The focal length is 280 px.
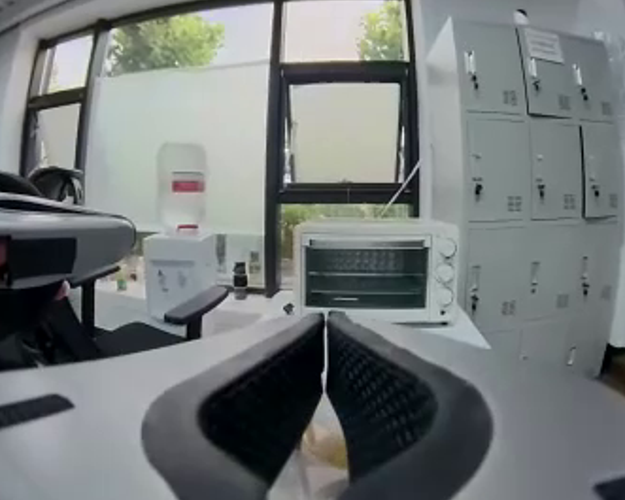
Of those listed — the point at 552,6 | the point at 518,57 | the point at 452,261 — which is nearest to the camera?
the point at 452,261

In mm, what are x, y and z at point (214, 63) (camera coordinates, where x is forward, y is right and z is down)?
(1704, -737, -1299)

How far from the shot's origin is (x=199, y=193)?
1.384m

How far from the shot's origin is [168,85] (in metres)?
1.755

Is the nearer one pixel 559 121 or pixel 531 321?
pixel 559 121

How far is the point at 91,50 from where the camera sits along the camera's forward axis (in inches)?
66.18

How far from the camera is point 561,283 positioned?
103.4 centimetres

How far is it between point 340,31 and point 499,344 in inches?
82.06

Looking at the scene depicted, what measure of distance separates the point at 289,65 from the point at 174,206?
45.42 inches

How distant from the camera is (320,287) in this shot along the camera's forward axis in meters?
0.789

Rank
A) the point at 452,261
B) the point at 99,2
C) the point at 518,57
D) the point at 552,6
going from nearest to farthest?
1. the point at 452,261
2. the point at 518,57
3. the point at 552,6
4. the point at 99,2

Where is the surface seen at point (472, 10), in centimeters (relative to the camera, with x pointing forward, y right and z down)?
(116.2, 97.9, -138.6)

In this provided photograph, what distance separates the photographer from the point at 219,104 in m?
1.745

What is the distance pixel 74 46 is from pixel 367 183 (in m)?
2.907

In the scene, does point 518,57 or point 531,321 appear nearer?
point 518,57

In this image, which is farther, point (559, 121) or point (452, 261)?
point (559, 121)

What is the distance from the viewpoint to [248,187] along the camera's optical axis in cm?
184.7

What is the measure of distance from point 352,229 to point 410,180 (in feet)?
3.784

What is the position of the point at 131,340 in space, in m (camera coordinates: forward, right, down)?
(1.093, -0.729, 0.398)

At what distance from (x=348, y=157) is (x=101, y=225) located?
184.5cm

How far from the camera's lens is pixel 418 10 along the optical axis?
1.262m

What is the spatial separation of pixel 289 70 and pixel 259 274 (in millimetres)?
1383

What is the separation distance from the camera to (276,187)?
175.6cm
